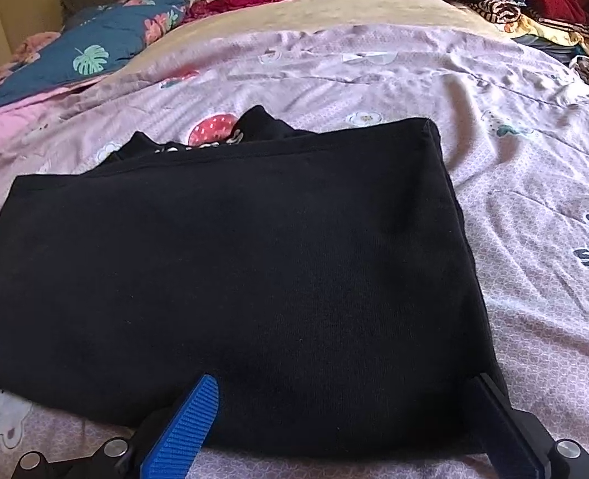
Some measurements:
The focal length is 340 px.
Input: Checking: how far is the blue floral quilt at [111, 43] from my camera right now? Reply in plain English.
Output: 80.7 cm, roughly.
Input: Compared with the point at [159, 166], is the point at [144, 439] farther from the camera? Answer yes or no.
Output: no
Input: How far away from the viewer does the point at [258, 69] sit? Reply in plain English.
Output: It's roughly 45.1 cm from the lens.
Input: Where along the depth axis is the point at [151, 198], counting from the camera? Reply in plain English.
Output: Approximately 21.3 cm.
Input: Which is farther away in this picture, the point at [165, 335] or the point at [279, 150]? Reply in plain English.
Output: It would be the point at [279, 150].
